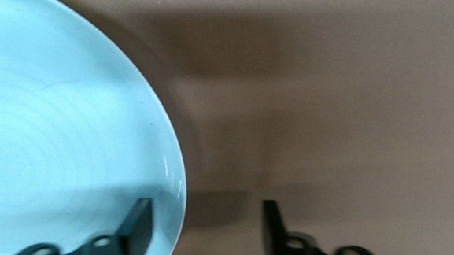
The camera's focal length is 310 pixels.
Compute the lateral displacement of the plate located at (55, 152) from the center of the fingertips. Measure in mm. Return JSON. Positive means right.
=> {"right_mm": -74}
